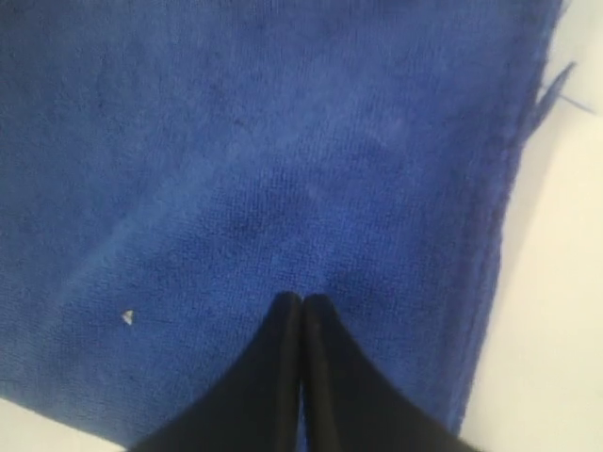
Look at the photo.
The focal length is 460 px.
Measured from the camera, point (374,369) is 8.3 cm away.
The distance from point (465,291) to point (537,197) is 3.2 cm.
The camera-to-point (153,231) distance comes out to 14.2 cm.
